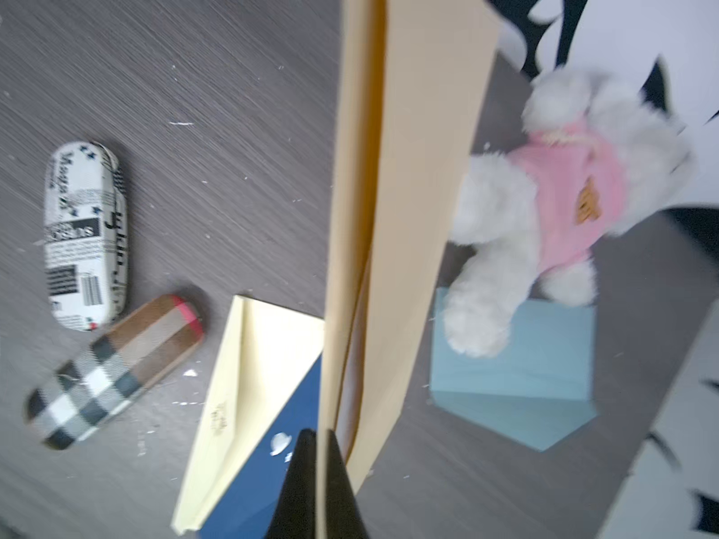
What's the range from the camera to the spot at (484, 253)? No need to be exact. Reply in plain English.

The z-distance from the camera to the spot at (484, 253) is 300 mm.

Between the spot at (537, 476) and the spot at (263, 180), which is at greater depth? Reply in plain English.

Depth comparison of the spot at (537, 476) and the spot at (263, 180): the farther is the spot at (537, 476).

From where this photo was taken, how far away is the spot at (57, 224)? No need to be exact. Reply in plain English.

The scene depth at the spot at (57, 224) is 238 mm.

what depth is the spot at (510, 176) at
No need to be exact. Reply in plain English.

The range from the camera to the spot at (510, 176) is 257 mm.

